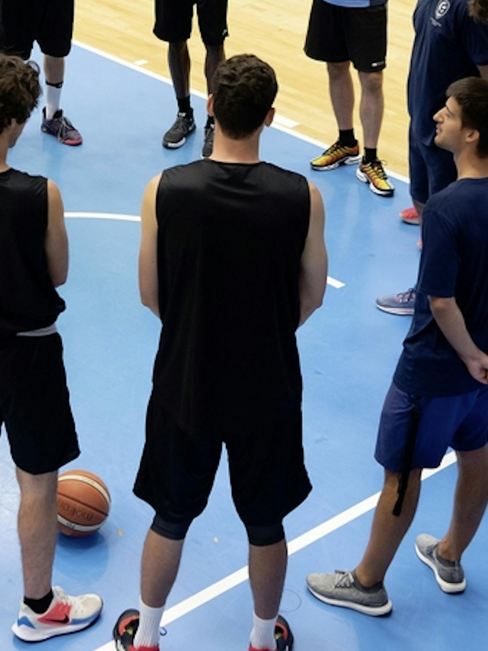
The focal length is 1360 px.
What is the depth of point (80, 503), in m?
5.77
